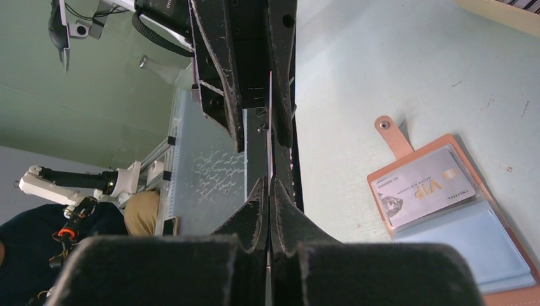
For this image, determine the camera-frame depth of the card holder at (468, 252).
roughly 240 mm
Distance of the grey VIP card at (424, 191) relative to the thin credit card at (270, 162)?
roughly 259 mm
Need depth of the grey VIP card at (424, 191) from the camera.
roughly 285 mm
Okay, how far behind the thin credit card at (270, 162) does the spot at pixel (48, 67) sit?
roughly 800 mm
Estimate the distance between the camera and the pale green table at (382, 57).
roughly 380 mm
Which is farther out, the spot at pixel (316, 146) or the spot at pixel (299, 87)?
the spot at pixel (299, 87)
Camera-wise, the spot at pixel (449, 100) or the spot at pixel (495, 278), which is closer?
the spot at pixel (495, 278)
